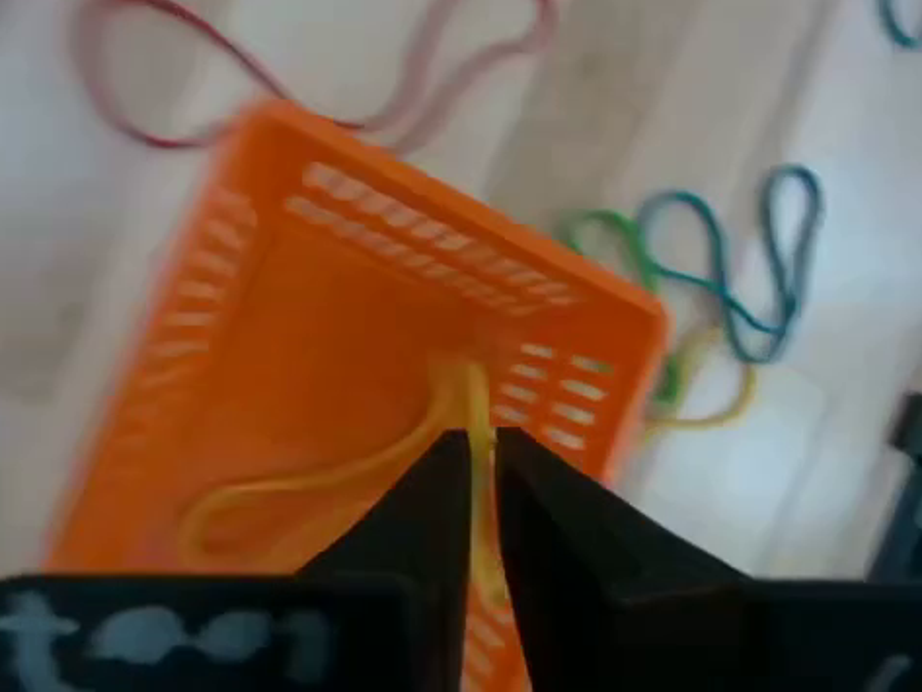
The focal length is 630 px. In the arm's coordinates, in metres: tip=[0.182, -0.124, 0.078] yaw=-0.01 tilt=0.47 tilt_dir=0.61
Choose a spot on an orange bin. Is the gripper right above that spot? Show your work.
Orange bin: at (293, 322)
Where the gripper would land: (355, 390)
Offset right in the image ≈ -0.018 m
Offset up in the image ≈ 0.021 m
Image right, in the arm's axes = (cos(yaw), sin(yaw)) = (cos(-0.01), sin(-0.01)) = (1.000, -0.010)
Image up, in the arm's axes = (-sin(yaw), cos(yaw)) = (0.010, 1.000)
Move = offset right × image right + offset up × image up = -0.018 × (1.000, -0.010) + 0.021 × (0.010, 1.000) = (-0.018, 0.021) m
Goal = tip + move = (0.182, -0.124) + (-0.018, 0.021) = (0.164, -0.103) m
Distance to move = √((-0.018)² + 0.021²) = 0.028 m
Lined up (within 0.02 m)? 0.028 ≥ 0.02, so no
